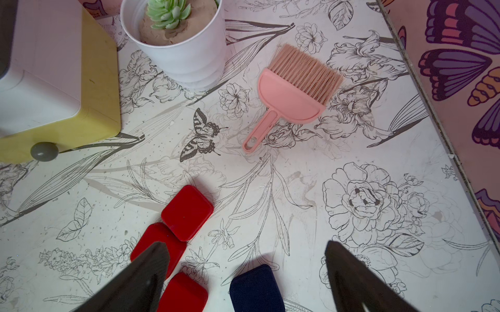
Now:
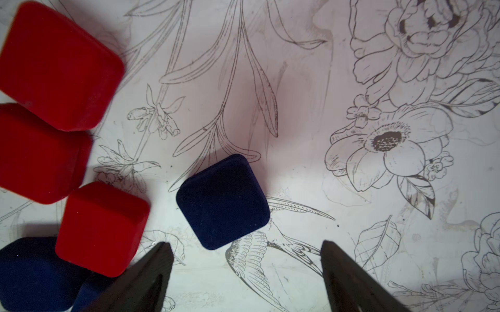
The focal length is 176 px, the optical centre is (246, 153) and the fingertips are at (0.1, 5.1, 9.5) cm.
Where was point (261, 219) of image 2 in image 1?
[279, 310]
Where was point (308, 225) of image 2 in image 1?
out of view
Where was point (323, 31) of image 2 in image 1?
[311, 201]
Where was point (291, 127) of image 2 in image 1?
[297, 250]
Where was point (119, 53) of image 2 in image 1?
[212, 202]
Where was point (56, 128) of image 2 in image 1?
[178, 239]
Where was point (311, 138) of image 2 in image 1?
[309, 259]
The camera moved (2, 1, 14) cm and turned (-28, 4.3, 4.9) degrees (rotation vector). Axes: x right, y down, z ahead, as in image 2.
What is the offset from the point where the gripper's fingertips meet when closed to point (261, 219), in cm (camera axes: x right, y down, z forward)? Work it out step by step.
Match in image 1: (279, 310)
Lens distortion: small, but non-square pixels can throw off triangulation
Estimated depth ≈ 12.9 cm
Right of the camera ≈ 1.1 cm
Down from the camera ≈ 4.5 cm
From the fingertips = (right, down, depth) - fingertips = (1.1, 4.5, 12.9) - (0.1, 5.1, 9.5) = (1.0, -0.6, 3.4) cm
Between the fingers? no
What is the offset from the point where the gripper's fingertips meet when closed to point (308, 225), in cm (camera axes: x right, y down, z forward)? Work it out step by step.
Match in image 1: out of view, so can't triangulate
Estimated depth ≈ 15.9 cm
Right of the camera ≈ 5.7 cm
Down from the camera ≈ 6.1 cm
From the fingertips = (right, down, depth) - fingertips = (5.7, 6.1, 15.9) - (0.1, 5.1, 9.5) = (5.6, 1.0, 6.4) cm
Between the fingers? no
